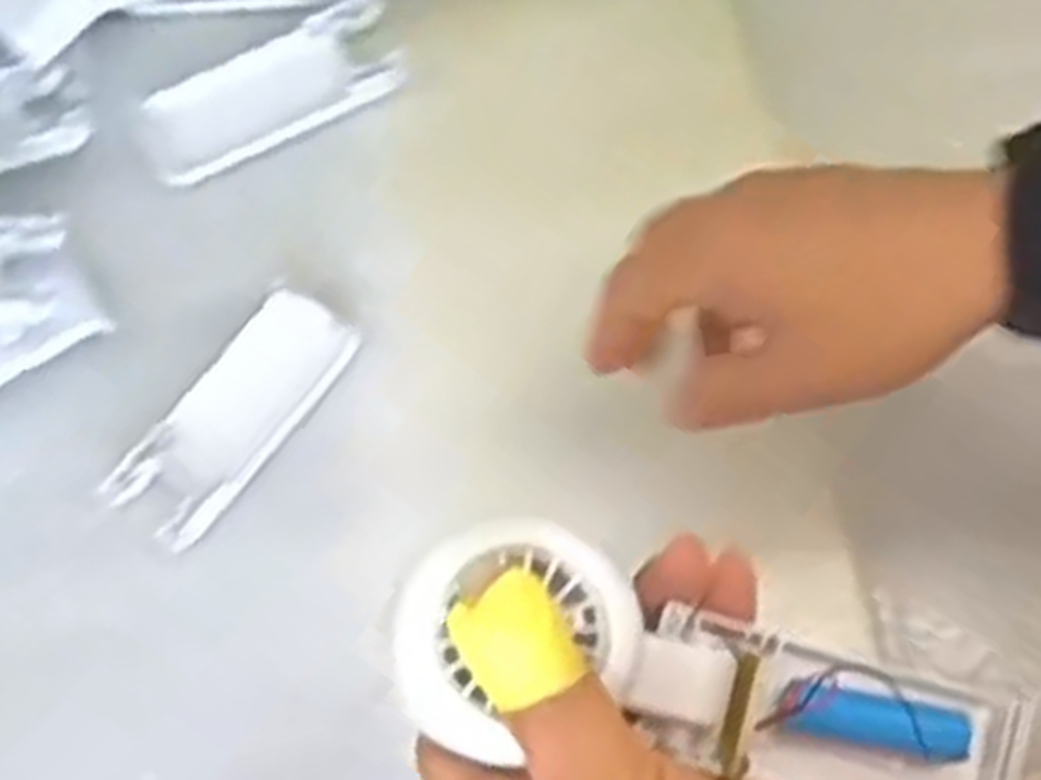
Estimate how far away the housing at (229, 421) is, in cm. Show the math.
Endpoints: (350, 322), (154, 540)
Real span ≈ 10.8 cm
Span in the image = √((350 − 154)² + (540 − 322)²) = 293 px
Focal length ≈ 1440 px
Depth = focal length × real span / span in the image = 1440 × 10.8 / 293 = 53.1 cm
